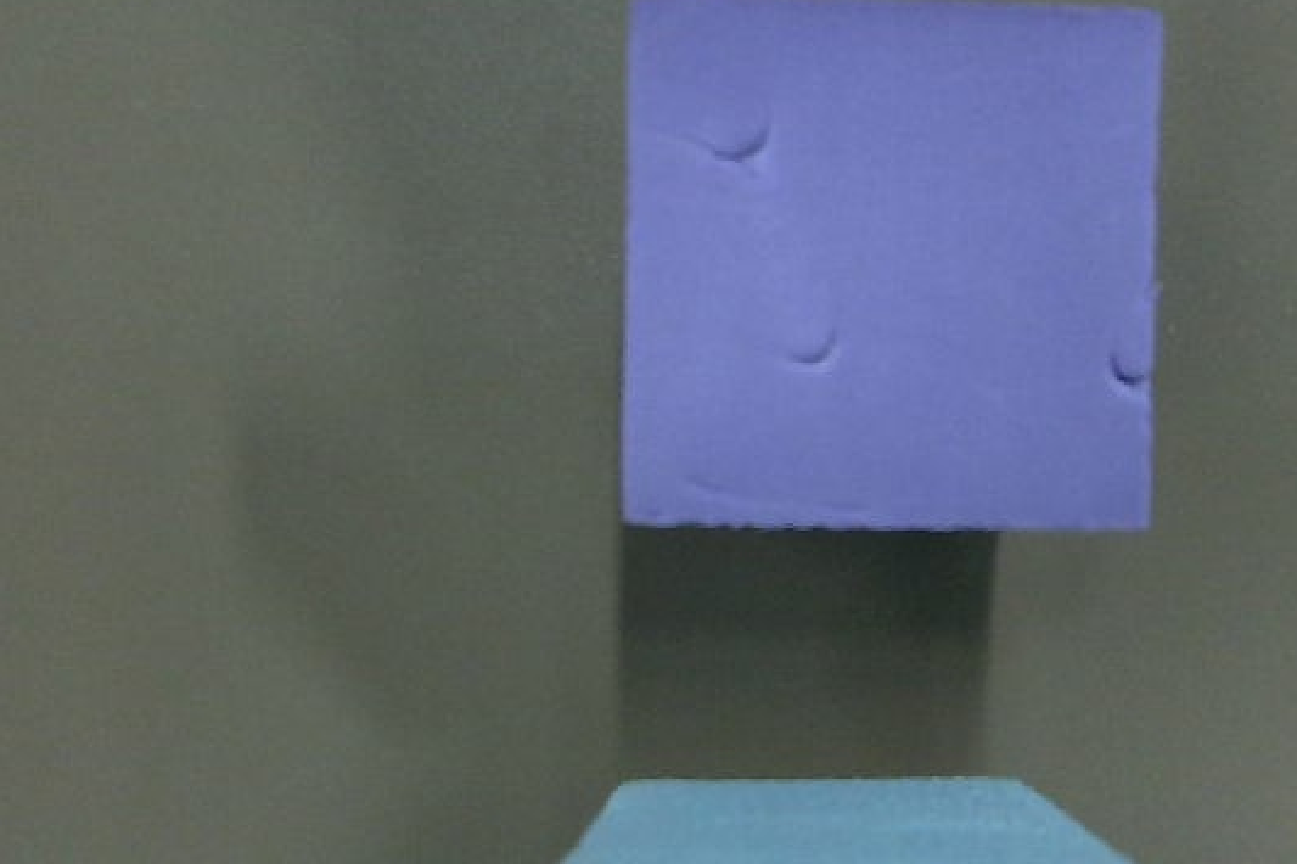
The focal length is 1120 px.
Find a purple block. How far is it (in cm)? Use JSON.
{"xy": [894, 195], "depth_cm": 12.7}
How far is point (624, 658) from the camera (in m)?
0.190
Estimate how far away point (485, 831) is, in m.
0.191
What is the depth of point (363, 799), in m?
0.190
